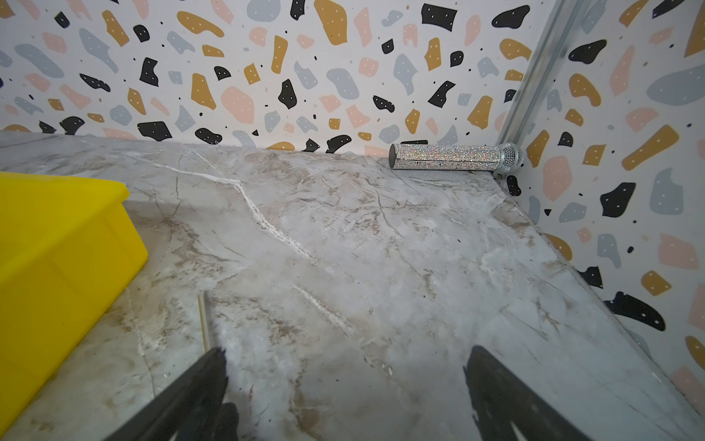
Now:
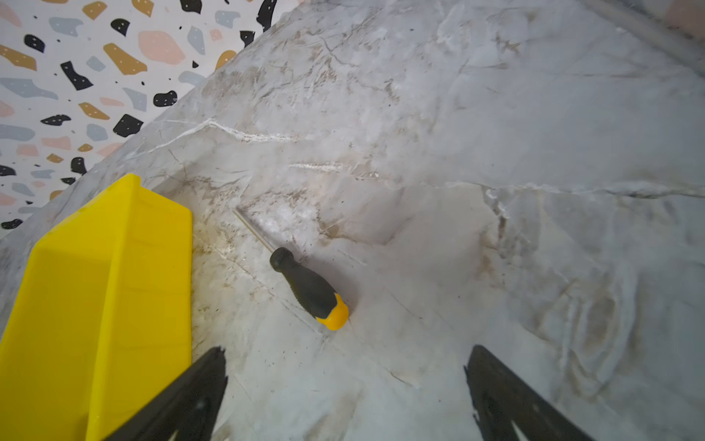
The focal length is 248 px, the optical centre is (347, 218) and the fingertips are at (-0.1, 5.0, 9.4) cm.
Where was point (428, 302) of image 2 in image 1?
out of view
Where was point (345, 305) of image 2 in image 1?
out of view
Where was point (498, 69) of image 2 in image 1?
[538, 335]
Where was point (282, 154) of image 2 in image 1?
[293, 267]
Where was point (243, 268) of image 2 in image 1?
[155, 390]
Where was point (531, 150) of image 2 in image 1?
out of view
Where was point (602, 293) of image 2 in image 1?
out of view
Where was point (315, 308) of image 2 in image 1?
out of view
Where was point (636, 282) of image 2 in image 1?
out of view
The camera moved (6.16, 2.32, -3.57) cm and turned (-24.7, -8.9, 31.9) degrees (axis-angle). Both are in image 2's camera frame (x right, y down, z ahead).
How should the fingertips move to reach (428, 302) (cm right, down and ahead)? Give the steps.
Same point in image 1: out of view, so can't triangulate
Depth ≈ 17.6 cm
Right of the camera ≈ 5.8 cm
Down from the camera ≈ 5.6 cm
Offset = (right, down, depth) − fingertips = (5.8, 5.6, 17.6) − (-0.1, 5.0, 9.4) = (5.9, 0.6, 8.2) cm
Would closing now pinch that exact spot? no
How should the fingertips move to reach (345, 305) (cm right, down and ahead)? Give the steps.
Same point in image 1: out of view, so can't triangulate
Depth ≈ 18.6 cm
Right of the camera ≈ -0.1 cm
Down from the camera ≈ 6.2 cm
Offset = (right, down, depth) − fingertips = (-0.1, 6.2, 18.6) − (-0.1, 5.0, 9.4) = (0.0, 1.2, 9.2) cm
Would closing now pinch that exact spot? no
